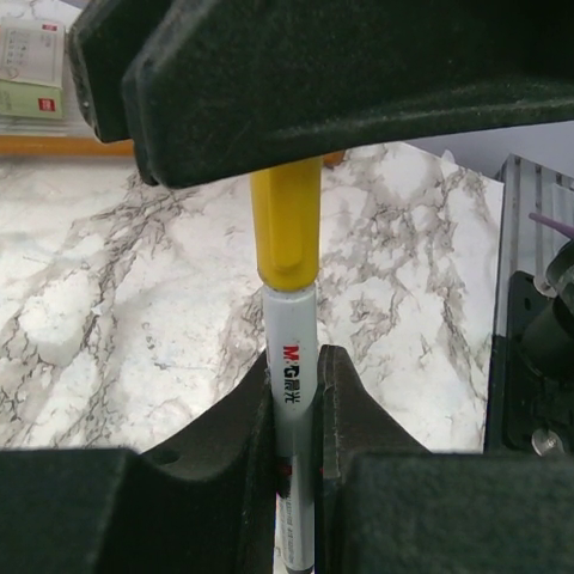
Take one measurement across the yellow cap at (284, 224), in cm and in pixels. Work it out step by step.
Real span ≈ 1.0 cm
Opposite edges: (255, 224), (318, 224)
Span in pixels = 318 - 255 = 63 px
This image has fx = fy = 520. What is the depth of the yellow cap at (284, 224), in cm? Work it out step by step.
Distance from the camera = focal length × real span / span in pixels = 520 × 1.0 / 63 = 8.3 cm
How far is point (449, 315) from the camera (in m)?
0.476
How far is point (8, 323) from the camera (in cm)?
35.5
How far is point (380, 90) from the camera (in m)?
0.072
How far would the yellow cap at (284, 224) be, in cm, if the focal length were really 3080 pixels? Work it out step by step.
Distance from the camera = focal length × real span / span in pixels = 3080 × 1.0 / 63 = 48.9 cm
